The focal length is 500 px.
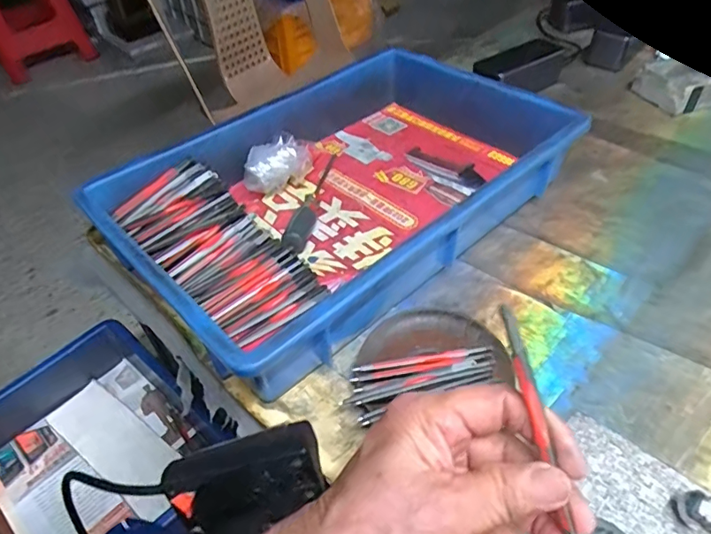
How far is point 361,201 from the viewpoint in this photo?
1.775 ft

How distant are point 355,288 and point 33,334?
105.3cm

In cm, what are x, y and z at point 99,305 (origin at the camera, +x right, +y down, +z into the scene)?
(-57.9, 8.7, 114.1)

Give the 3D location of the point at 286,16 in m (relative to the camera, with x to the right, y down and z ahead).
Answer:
(-0.234, -0.843, 1.696)

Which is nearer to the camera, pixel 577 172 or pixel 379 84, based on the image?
pixel 577 172

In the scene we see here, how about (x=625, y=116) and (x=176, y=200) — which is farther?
(x=625, y=116)

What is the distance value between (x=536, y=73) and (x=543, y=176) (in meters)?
0.250

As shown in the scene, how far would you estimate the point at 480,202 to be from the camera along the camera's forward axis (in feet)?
1.411

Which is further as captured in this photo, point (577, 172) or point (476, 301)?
point (577, 172)

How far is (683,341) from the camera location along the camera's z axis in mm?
401

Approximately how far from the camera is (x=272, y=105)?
1.774 ft

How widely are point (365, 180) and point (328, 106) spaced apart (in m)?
0.113

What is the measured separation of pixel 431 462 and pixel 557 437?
52mm

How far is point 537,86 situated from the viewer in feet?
2.237

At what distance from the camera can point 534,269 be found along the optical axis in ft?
1.518

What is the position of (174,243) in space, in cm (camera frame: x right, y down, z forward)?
(-16.6, -2.1, 46.2)

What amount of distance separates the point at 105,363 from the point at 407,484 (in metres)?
0.598

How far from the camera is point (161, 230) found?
0.467 meters

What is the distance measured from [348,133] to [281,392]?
0.369 meters

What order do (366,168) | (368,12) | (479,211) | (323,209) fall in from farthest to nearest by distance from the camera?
(368,12) → (366,168) → (323,209) → (479,211)

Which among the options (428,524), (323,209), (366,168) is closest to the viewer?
(428,524)

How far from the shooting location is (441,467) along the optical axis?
20.4cm

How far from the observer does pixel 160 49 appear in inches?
70.35
